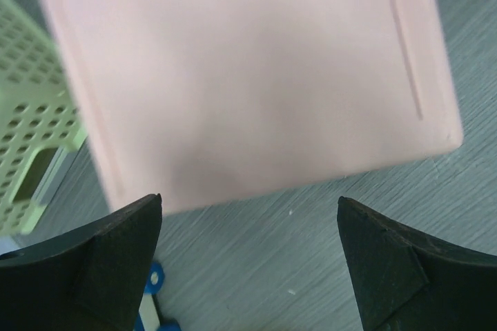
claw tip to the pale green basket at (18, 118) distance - 201 millimetres.
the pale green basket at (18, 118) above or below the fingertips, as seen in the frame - Above.
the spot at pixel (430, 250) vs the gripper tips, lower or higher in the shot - Lower.
